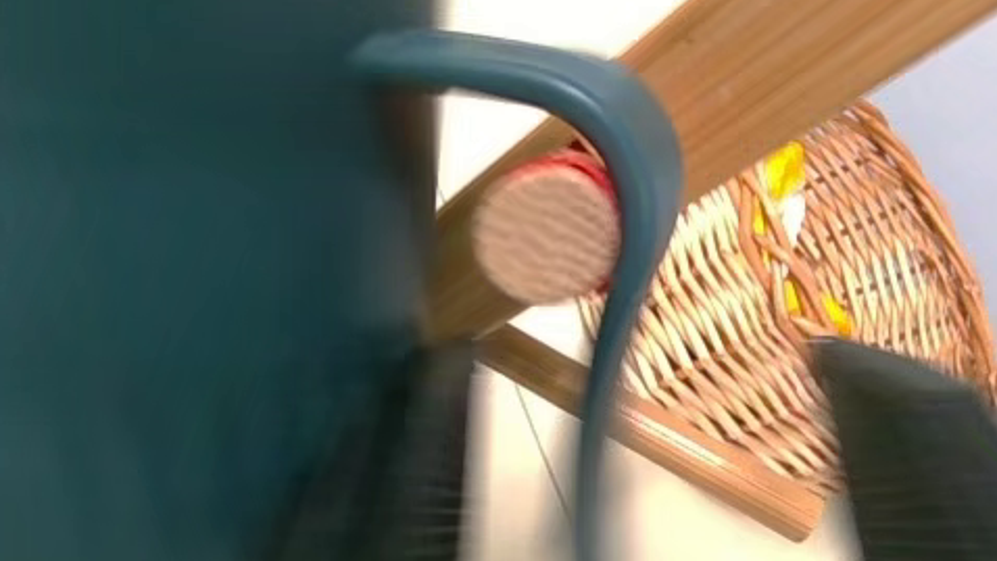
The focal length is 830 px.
What's the actual width across the red-tipped peg?
0.6 in
Please estimate how far the handle lies from the red-tipped peg.
0.5 in
